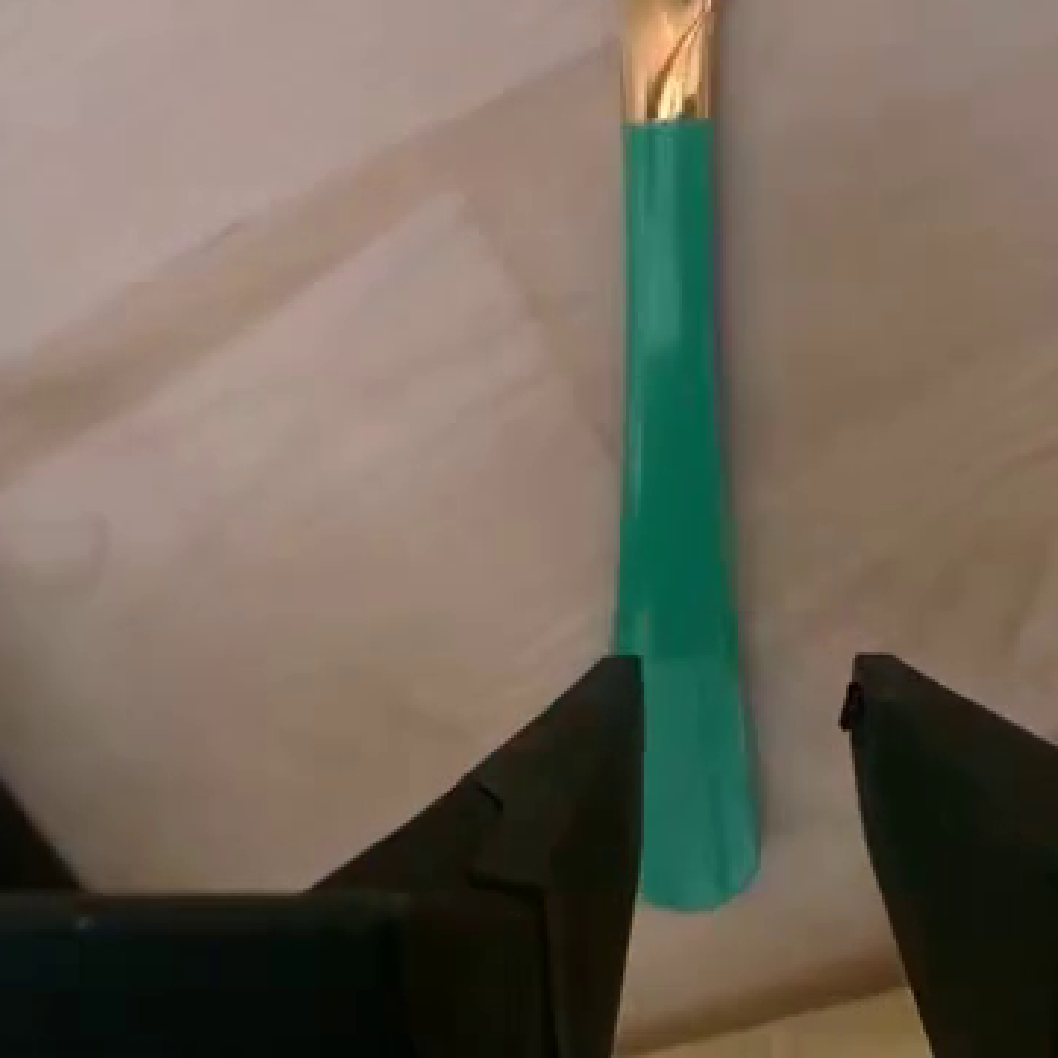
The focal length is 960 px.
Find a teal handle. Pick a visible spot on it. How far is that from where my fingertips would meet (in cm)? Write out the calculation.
Where the fingertips would meet: at (739, 705), depth ≈ 11.0 cm
Teal handle: at (680, 527), depth ≈ 11.2 cm
Forward = object depth - fingertip depth = 11.2 - 11.0 = 0.2 cm
Right of the fingertips ≈ -0.7 cm
Down from the fingertips ≈ -2.0 cm
Distance = sqrt(forward^2 + right^2 + down^2) = sqrt(0.2^2 + (-0.7)^2 + (-2.0)^2) = 2.1 cm
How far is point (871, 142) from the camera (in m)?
0.096
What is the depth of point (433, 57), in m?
0.102
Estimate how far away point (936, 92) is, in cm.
9.4
